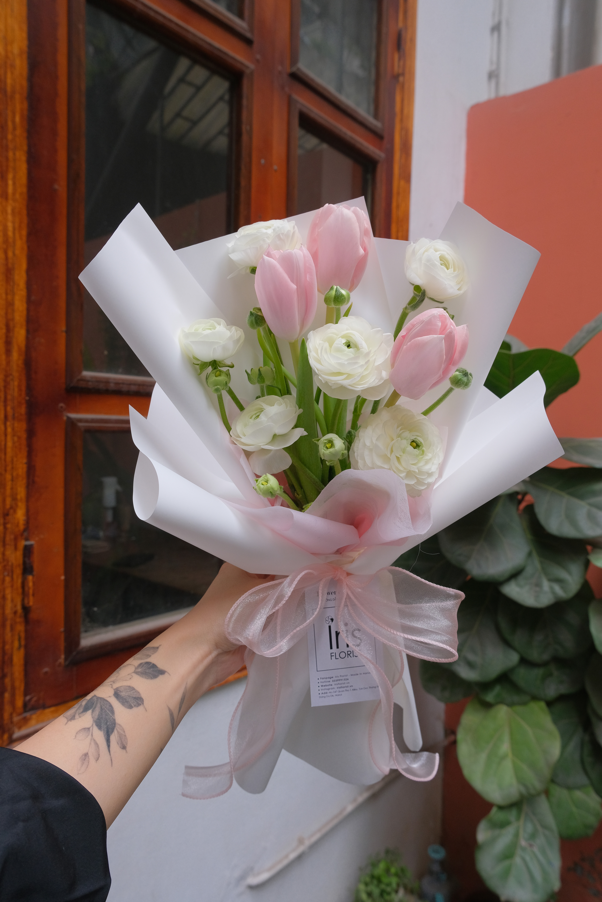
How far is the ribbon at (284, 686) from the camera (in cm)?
46.8
